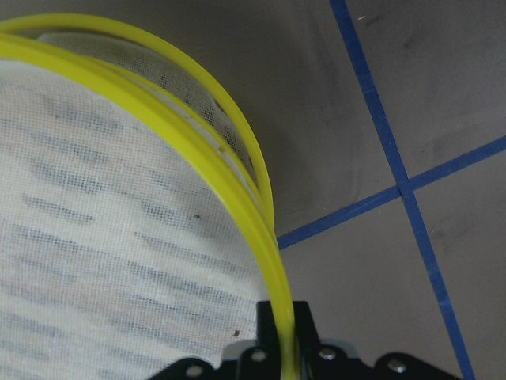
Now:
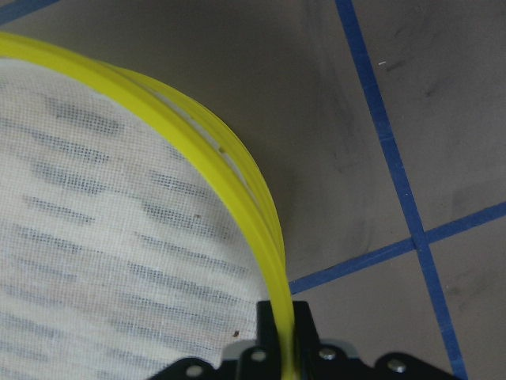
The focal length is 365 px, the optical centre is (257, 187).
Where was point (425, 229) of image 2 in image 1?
[409, 177]
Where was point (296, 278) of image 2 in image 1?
[290, 230]
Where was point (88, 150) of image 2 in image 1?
moved
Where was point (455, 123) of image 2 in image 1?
[431, 74]
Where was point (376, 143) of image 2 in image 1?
[360, 95]
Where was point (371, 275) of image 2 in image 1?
[361, 223]
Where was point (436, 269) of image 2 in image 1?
[421, 214]
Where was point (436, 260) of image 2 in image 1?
[421, 206]
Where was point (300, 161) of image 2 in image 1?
[289, 116]
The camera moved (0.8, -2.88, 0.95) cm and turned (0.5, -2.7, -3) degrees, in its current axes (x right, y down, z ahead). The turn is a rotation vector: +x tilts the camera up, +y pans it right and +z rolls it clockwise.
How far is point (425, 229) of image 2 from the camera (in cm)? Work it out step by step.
Match in image 1: (409, 177)
Lens distortion: small
Without the rotation = (409, 177) rotated by (-0.5, 2.7, 3) degrees = (430, 189)
Disparity in y = 189 − 229 = -40 px
Pixels from centre = 189 − 187 = 2 px
Depth = (focal length × move down − pixels from centre × move ahead) ÷ disparity = (365 × (-2.88) − 2 × 0.95) ÷ (-40) = (-1051.2 − 1.9) ÷ (-40) = -1053.1 ÷ (-40) = 26.3 cm
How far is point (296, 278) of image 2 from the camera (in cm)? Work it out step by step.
Match in image 1: (290, 230)
Lens distortion: small
Without the rotation = (290, 230) rotated by (-0.5, 2.7, 3) degrees = (305, 236)
Disparity in y = 236 − 278 = -42 px
Pixels from centre = 236 − 187 = 49 px
Depth = (focal length × move down − pixels from centre × move ahead) ÷ disparity = (365 × (-2.88) − 49 × 0.95) ÷ (-42) = (-1051.2 − 46.55) ÷ (-42) = -1097.75 ÷ (-42) = 26.1 cm
